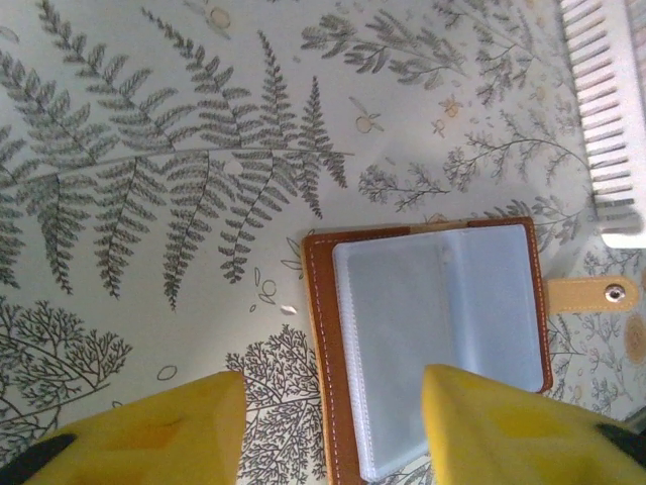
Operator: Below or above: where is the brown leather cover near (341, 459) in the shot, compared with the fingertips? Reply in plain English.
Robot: In the shot, the brown leather cover near (341, 459) is below the fingertips.
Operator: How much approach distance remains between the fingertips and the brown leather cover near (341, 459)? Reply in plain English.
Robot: Looking down the gripper's axis, the fingertips are behind the brown leather cover near (341, 459) by 32 millimetres.
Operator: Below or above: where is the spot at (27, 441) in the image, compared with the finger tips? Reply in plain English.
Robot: In the image, the spot at (27, 441) is below the finger tips.
